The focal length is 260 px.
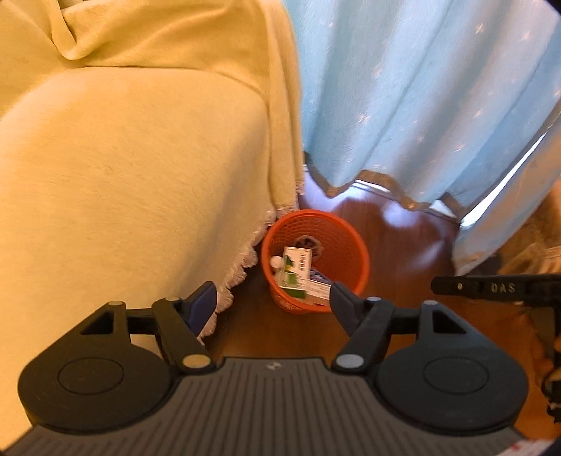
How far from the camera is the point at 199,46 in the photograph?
1.179 ft

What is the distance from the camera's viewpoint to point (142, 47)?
35.6 centimetres

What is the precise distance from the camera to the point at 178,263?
9.60 inches

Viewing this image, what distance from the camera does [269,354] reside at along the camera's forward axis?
1.794 ft

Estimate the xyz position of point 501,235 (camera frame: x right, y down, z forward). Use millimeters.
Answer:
(604, 26, 524)

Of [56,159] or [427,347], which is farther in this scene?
[56,159]

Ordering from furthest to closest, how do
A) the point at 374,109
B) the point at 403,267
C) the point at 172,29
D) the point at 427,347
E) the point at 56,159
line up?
the point at 403,267, the point at 374,109, the point at 172,29, the point at 56,159, the point at 427,347

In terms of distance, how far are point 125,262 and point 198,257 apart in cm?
7.9

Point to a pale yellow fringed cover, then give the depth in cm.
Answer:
(123, 175), 26.0 cm

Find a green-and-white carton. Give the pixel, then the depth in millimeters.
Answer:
(296, 272), 479 millimeters

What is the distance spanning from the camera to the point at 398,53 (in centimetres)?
37.1

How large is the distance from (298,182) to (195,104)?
0.305 meters

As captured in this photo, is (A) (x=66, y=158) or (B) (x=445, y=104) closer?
(A) (x=66, y=158)

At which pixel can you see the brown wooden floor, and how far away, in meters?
(403,239), 0.764 meters

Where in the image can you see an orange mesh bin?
(347, 246)

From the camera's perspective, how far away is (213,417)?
4.3 cm

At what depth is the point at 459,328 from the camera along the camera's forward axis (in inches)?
2.72

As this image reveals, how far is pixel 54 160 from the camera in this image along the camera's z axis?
255mm

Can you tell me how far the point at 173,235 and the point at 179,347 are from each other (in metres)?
0.194

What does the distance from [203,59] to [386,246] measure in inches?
26.55

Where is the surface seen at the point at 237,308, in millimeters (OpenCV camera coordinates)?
(-89, 187, 587)
